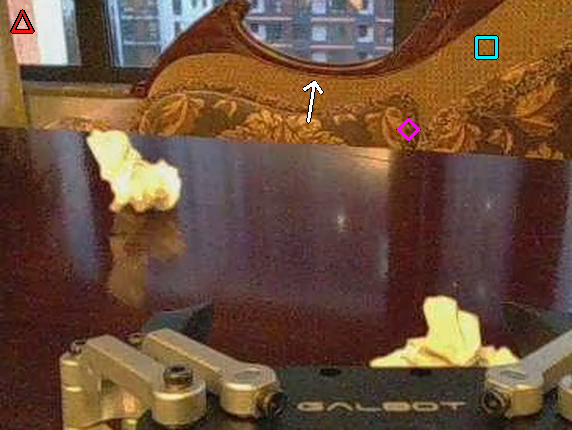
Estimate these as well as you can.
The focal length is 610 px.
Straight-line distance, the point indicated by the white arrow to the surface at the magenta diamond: 0.28 m.
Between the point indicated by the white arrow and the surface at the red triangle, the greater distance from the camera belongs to the surface at the red triangle.
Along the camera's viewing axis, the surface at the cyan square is 1.35 m out.
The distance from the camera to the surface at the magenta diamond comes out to 1.36 m.
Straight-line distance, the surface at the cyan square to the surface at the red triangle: 1.81 m.
